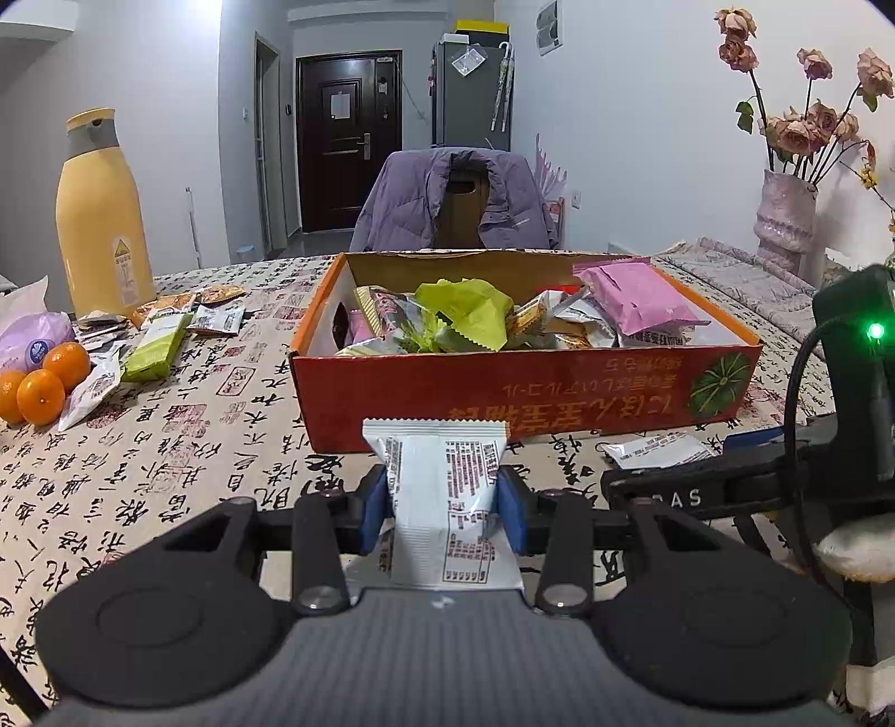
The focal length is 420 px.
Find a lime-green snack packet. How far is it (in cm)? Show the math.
Location: (476, 308)
Edges: (437, 283), (506, 330)
Apparent size = √((506 − 437)² + (330 − 283)²) = 83 px
Physical size ≈ 4.7 cm
Depth = focal length × physical size ÷ apparent size = 420 × 4.7 ÷ 83 = 23.8 cm
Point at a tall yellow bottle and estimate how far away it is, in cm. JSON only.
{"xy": [119, 258], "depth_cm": 42.6}
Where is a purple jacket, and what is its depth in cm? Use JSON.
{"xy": [402, 208], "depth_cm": 115.6}
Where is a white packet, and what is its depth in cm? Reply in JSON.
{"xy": [448, 541], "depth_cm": 12.3}
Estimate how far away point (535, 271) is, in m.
0.44
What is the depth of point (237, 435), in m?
0.27
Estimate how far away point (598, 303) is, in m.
0.33
